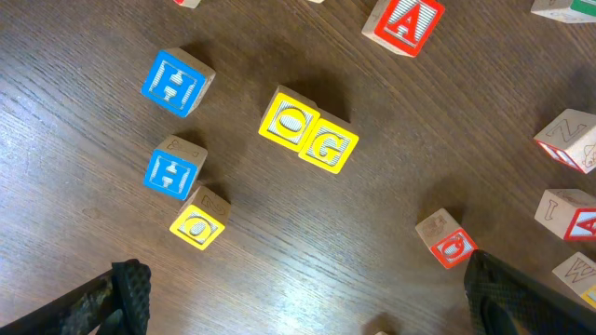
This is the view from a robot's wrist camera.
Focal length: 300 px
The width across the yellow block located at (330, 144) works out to 3.0 centimetres.
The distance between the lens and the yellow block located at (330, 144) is 20.0 centimetres.
